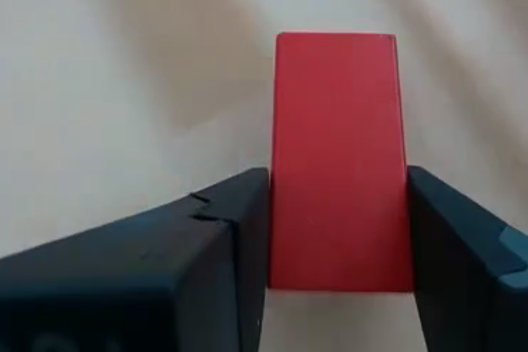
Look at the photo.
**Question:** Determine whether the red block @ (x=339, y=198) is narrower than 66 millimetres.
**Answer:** yes

